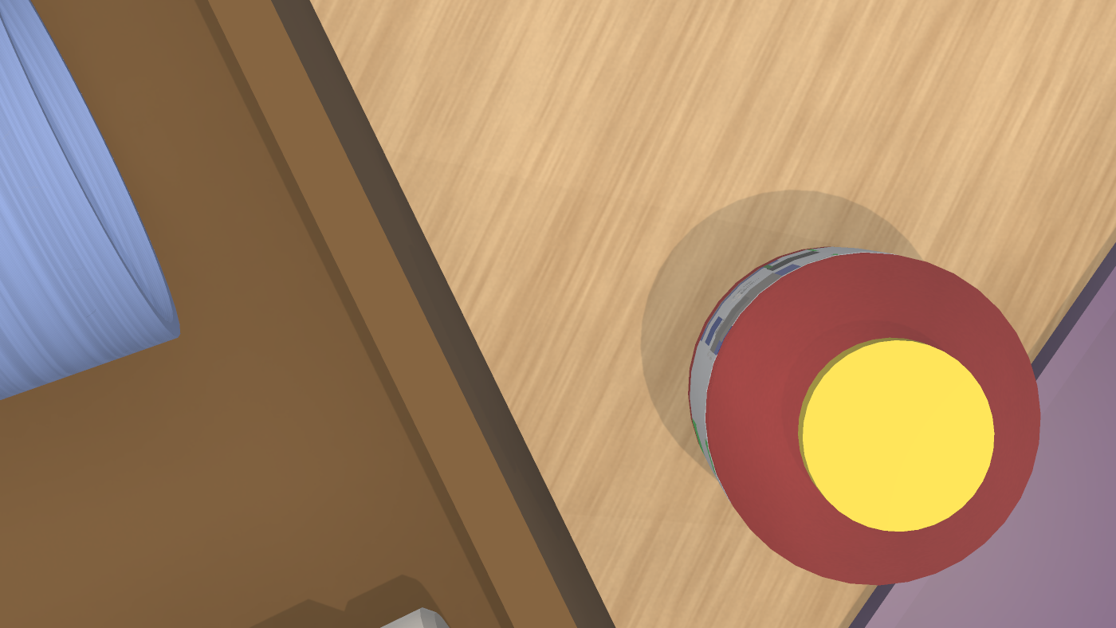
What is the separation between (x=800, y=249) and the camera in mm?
832

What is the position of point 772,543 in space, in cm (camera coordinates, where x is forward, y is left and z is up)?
(71.6, -3.6, -3.8)

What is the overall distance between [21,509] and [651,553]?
12.3cm

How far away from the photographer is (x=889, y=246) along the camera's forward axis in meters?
0.83

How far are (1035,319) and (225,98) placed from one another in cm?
16.4

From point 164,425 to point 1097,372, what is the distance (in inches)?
7.15

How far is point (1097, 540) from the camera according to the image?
83.0 centimetres

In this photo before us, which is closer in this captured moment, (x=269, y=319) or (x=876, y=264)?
(x=876, y=264)

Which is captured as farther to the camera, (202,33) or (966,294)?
(202,33)

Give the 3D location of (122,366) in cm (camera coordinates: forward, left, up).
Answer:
(82.9, 8.5, -1.0)

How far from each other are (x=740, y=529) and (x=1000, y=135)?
0.09 m

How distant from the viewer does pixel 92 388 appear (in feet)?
2.72

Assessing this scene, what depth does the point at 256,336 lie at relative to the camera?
82.9cm

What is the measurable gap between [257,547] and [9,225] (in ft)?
0.36

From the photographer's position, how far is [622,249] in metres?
0.83

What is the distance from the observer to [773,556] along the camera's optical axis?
833 millimetres

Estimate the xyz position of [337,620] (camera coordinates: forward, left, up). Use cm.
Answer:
(83.1, 4.3, -6.0)

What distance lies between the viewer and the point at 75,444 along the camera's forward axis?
830 millimetres

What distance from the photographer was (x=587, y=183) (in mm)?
831

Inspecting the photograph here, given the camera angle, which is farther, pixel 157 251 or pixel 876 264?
pixel 157 251

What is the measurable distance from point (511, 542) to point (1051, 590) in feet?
0.65
